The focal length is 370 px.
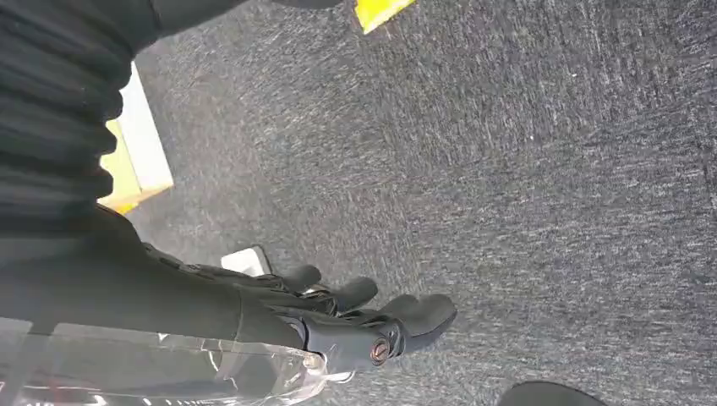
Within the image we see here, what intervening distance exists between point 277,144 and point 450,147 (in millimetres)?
543

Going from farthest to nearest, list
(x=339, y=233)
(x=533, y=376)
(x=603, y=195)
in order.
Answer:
(x=339, y=233), (x=533, y=376), (x=603, y=195)

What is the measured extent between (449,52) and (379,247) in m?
0.462

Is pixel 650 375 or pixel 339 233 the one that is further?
pixel 339 233

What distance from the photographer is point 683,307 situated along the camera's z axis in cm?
54.1

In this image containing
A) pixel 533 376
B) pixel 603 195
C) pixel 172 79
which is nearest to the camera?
pixel 603 195

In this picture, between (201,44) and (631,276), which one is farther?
(201,44)

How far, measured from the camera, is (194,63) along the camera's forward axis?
124.2 cm

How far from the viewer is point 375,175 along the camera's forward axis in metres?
0.850

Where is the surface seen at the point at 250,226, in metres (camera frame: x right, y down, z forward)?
(-0.373, 0.071, 1.261)

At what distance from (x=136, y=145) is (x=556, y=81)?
1707 mm

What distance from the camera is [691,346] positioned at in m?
0.548

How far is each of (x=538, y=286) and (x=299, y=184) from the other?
0.652 m

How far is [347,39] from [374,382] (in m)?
0.918

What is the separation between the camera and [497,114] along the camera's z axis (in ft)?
2.095

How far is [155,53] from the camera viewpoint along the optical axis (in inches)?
55.74

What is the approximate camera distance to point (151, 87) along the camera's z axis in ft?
4.914

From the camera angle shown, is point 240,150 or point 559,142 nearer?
point 559,142

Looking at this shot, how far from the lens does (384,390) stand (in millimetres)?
1034

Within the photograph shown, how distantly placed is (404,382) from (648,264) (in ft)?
2.132

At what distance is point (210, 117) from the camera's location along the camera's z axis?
126.3cm

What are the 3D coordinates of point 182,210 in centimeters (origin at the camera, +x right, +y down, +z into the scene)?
(-77.4, 2.0, 159.6)

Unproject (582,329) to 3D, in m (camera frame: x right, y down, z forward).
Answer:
(0.395, 0.219, 0.642)
